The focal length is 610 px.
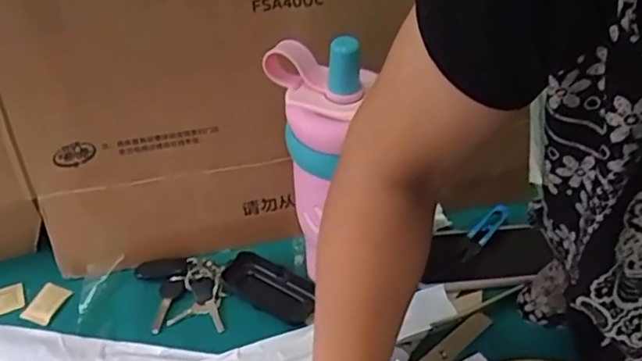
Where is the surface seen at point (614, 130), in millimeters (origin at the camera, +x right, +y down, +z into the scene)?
(134, -23, 278)

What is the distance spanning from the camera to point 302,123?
51.9 centimetres

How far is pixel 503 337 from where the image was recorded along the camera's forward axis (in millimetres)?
648

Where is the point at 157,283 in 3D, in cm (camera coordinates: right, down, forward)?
(-18.6, 11.7, 69.2)

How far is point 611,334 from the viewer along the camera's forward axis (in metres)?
0.358

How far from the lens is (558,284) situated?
0.518 metres

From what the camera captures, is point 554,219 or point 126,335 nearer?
point 554,219

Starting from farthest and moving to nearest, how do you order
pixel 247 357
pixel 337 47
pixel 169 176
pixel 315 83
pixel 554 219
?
1. pixel 169 176
2. pixel 247 357
3. pixel 315 83
4. pixel 337 47
5. pixel 554 219

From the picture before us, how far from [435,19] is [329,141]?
7.66 inches

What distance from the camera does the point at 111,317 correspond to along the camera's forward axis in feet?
2.224

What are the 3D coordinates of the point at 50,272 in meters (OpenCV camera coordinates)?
(-0.319, 0.108, 0.718)

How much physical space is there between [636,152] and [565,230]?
0.360 feet

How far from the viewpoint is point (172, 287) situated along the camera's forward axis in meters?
0.688

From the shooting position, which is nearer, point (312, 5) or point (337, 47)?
point (337, 47)

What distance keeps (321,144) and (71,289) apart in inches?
14.84

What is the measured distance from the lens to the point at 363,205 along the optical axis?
386 mm

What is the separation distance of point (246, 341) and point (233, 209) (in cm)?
16.1

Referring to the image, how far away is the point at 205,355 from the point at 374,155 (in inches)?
13.67

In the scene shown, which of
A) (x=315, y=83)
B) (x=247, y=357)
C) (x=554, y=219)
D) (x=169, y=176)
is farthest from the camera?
(x=169, y=176)

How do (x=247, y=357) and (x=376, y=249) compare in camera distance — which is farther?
(x=247, y=357)

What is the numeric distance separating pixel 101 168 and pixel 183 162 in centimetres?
8.6

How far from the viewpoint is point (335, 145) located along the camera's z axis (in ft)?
1.680

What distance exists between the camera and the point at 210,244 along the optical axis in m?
0.732
